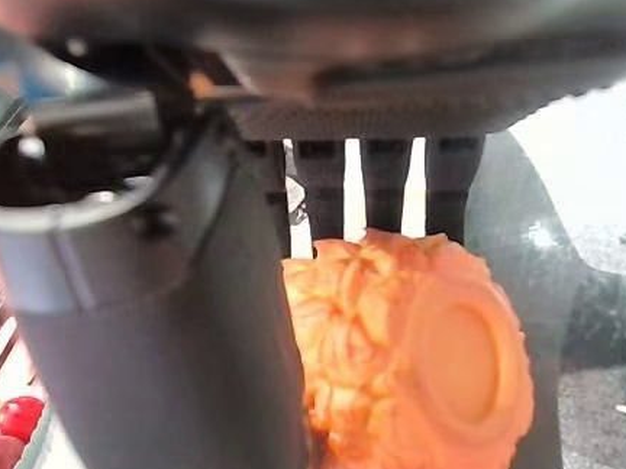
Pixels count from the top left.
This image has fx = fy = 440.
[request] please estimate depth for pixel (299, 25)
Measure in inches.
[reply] 2.0 inches from the camera.
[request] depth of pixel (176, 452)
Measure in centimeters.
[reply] Pixel (176, 452) sits about 6.3 centimeters away.
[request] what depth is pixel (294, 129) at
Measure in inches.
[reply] Depth: 3.1 inches.
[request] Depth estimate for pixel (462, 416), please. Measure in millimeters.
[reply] The camera is 108 millimeters from pixel (462, 416).
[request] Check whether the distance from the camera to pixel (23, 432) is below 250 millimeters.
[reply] No
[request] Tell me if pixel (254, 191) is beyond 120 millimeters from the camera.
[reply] No
